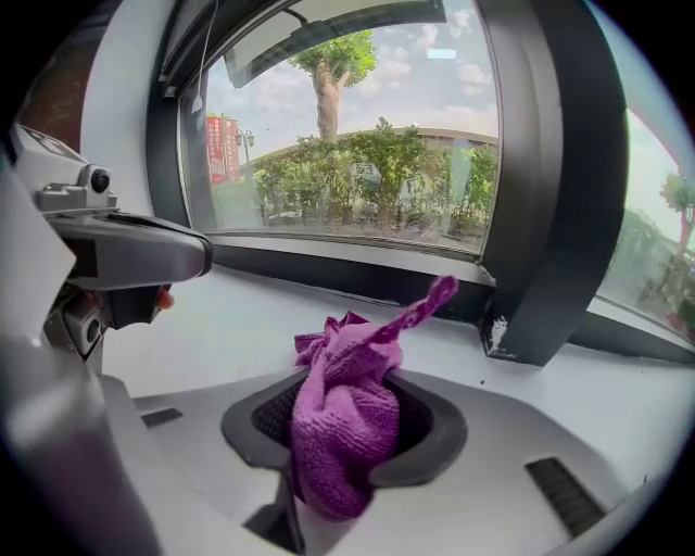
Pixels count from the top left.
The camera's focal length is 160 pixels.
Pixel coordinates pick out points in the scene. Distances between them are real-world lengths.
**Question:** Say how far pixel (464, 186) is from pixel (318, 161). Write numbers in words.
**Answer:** twenty-three centimetres

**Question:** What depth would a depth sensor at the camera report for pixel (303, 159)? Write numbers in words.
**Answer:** twenty-five centimetres

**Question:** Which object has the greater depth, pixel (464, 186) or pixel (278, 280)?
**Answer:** pixel (278, 280)

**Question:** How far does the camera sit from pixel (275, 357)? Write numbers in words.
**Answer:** fourteen centimetres

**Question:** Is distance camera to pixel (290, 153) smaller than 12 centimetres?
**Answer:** no

